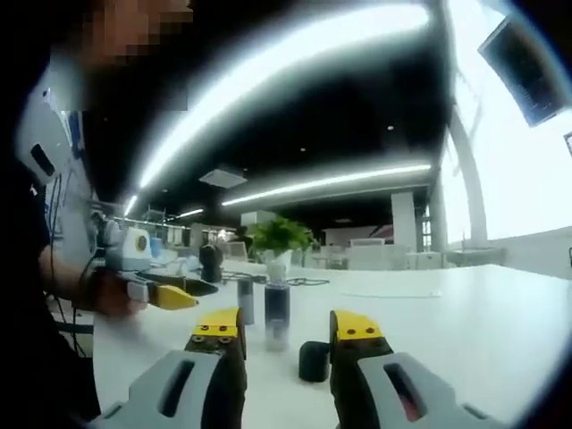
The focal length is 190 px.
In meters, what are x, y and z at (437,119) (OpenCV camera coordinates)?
(2.242, -1.596, 2.004)

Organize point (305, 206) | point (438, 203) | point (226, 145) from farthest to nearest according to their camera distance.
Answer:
point (305, 206) → point (438, 203) → point (226, 145)

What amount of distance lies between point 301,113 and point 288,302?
2.703m

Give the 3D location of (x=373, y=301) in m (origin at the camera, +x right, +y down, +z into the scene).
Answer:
(0.201, 0.206, 0.423)

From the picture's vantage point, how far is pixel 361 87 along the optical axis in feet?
5.904

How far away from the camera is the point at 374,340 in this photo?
2.60 inches

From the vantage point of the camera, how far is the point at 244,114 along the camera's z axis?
2355mm

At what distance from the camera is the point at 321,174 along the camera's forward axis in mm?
4048

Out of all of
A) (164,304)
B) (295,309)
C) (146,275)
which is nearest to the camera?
(164,304)

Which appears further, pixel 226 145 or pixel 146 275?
pixel 226 145

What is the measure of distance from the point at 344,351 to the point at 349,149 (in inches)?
137.62

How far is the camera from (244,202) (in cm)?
504.6

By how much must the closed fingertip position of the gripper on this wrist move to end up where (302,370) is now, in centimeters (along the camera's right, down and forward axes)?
(-0.3, 9.4, 1.8)

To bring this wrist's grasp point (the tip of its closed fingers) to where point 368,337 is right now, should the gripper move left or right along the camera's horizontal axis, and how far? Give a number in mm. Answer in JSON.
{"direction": "right", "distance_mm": 22}

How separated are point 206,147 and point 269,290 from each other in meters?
3.519

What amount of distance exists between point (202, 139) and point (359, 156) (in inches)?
114.49

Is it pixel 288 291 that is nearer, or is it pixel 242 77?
pixel 288 291

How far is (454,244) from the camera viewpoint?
7.978 ft

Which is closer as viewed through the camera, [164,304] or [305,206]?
[164,304]

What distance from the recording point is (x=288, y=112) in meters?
2.338

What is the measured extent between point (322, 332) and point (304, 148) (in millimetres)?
3278

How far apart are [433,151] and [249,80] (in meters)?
3.458

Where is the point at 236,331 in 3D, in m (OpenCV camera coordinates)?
(-0.028, 0.052, 0.076)

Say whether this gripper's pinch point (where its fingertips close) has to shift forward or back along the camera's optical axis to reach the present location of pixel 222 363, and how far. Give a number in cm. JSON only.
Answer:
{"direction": "back", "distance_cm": 7.6}

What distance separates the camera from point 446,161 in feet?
8.559

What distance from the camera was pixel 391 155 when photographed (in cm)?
317.0

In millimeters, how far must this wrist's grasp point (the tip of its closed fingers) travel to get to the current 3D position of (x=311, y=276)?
773
